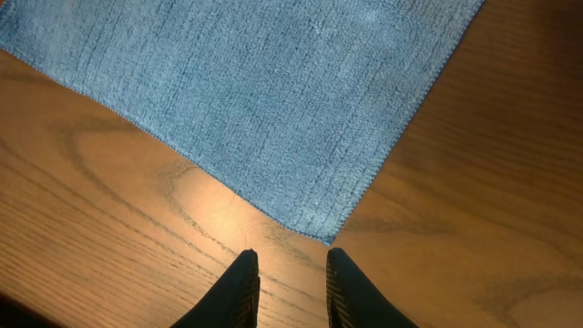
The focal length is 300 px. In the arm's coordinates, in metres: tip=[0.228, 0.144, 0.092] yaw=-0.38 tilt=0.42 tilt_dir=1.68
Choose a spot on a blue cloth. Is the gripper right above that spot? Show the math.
Blue cloth: pixel (276, 86)
Where the gripper would land: (321, 205)
Error right in the picture ≈ -0.031 m
Error up in the picture ≈ 0.079 m
Picture right, in the arm's axes = (cos(yaw), sin(yaw)) = (cos(-0.38), sin(-0.38)) = (0.929, -0.371)
Picture up, in the arm's axes = (-sin(yaw), cos(yaw)) = (0.371, 0.929)
Move = error right * picture right + error up * picture up = -0.031 * (0.929, -0.371) + 0.079 * (0.371, 0.929) = (0.001, 0.085) m
Goal = tip + move = (0.228, 0.144) + (0.001, 0.085) = (0.229, 0.229) m
Length of the move = sqrt(0.001^2 + 0.085^2) = 0.085 m
Lined up (within 0.02 m)? 0.085 >= 0.02, so no
